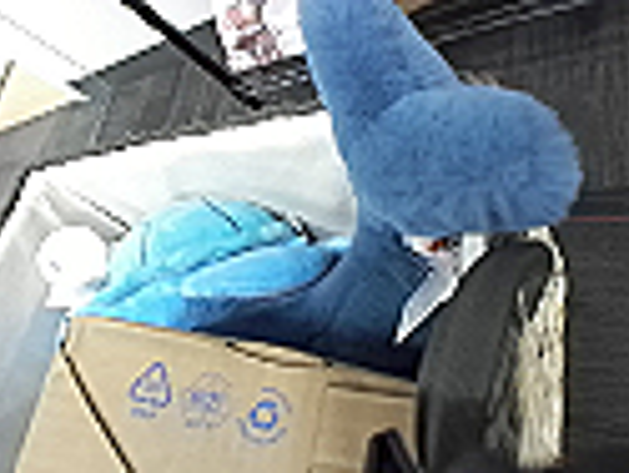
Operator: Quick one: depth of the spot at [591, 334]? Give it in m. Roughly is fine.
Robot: 0.56 metres
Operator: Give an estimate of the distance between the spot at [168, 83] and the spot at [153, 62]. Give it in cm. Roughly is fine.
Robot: 9 centimetres
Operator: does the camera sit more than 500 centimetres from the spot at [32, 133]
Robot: Nope
